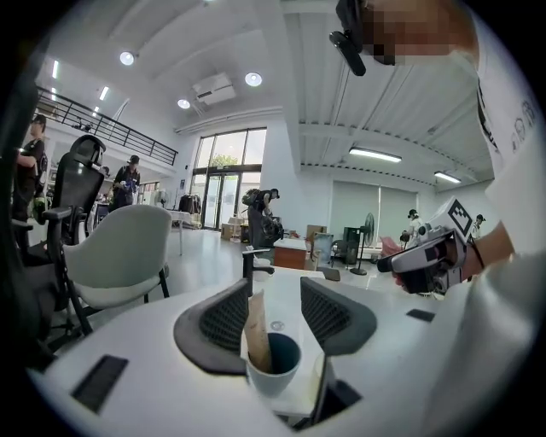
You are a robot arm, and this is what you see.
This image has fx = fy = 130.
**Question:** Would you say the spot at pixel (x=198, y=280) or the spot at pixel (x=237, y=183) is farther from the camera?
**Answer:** The spot at pixel (x=237, y=183).

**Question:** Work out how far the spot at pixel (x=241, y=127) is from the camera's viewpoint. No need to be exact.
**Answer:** 4.5 m.

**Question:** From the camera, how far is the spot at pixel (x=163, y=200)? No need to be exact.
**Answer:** 4.2 m.

